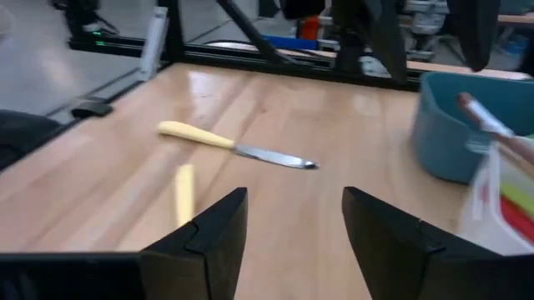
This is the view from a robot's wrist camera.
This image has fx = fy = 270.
> Could you tell me how far to the left or right the pale-handled knife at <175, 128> is from the fingers? Use mm.
left: 131
> By how much, and which way, is the blade at <271, 157> off to the side of the gripper? Use mm.
left: 7
> How deep is the blade at <271, 157> relative to the fingertips, in the gripper's pointing direction? Use mm. Number only.
206
> how far till the fingertips are even with the pale-handled knife
Use mm. Number only.
242
